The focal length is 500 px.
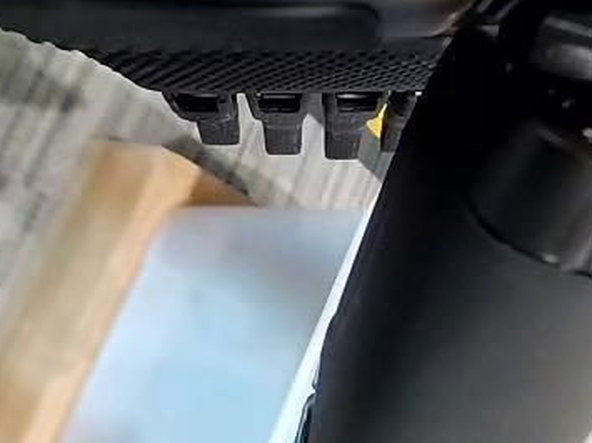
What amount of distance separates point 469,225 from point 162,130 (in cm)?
72.9

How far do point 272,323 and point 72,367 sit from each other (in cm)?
25.8

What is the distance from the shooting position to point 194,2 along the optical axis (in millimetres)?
61

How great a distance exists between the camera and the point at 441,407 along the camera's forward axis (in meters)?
0.083

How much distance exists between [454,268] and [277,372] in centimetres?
33.4

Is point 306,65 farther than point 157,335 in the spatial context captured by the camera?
No

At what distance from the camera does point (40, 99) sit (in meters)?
0.619

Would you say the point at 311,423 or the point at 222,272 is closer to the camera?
the point at 311,423

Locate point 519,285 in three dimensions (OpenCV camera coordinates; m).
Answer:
(0.030, 0.009, 0.067)

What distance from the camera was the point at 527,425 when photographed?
80 mm

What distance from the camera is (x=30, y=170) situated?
628 mm

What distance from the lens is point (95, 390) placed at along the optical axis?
529 millimetres

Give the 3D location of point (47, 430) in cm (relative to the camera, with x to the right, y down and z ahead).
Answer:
(-24.6, 20.8, 53.7)

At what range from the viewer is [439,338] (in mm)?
77

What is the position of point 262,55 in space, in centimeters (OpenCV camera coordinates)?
(-0.5, -2.8, 8.4)

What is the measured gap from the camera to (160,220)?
0.569m

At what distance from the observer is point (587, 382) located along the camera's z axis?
74 mm

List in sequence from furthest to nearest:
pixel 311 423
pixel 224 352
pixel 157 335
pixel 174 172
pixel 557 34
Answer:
pixel 174 172
pixel 157 335
pixel 224 352
pixel 311 423
pixel 557 34

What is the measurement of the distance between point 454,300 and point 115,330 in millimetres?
524

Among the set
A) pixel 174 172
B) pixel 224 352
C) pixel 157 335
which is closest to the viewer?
pixel 224 352

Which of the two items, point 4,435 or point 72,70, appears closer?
point 4,435

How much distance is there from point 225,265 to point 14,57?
362 mm
